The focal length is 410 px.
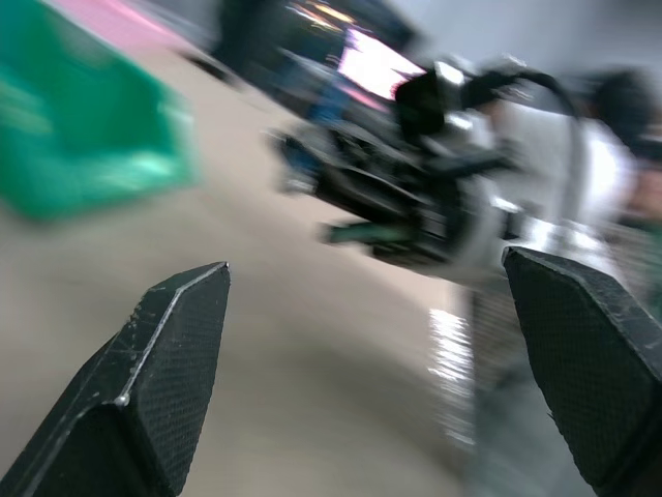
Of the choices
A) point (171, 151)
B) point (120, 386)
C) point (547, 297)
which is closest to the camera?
point (120, 386)

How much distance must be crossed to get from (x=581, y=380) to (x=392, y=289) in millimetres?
310

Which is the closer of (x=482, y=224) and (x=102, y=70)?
(x=482, y=224)

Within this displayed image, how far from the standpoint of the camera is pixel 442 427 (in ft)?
0.857

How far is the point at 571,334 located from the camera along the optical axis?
72 millimetres

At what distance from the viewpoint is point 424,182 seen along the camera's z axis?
19.3cm

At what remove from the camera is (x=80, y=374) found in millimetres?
61

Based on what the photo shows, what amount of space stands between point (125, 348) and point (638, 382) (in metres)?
0.076

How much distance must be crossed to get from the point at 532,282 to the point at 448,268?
4.72 inches

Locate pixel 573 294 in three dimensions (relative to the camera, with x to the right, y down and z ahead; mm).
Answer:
(44, 8, 73)

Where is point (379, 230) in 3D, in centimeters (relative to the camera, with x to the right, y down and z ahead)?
(2.4, -1.0, 20.1)

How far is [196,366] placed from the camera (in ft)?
0.253

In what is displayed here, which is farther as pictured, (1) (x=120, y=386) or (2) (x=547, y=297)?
(2) (x=547, y=297)

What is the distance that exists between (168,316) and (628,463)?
0.075 meters

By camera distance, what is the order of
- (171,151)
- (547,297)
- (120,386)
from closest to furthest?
1. (120,386)
2. (547,297)
3. (171,151)

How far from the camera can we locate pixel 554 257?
8.8 centimetres

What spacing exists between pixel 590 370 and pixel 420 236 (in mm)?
131

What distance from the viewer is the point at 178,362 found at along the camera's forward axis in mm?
69

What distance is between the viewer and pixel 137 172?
25.2 cm

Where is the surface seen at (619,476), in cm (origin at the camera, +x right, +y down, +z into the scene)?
(4.4, 3.5, 6.2)

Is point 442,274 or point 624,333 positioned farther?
point 442,274

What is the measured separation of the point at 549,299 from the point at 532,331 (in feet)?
0.034

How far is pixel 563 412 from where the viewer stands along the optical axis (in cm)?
7.5
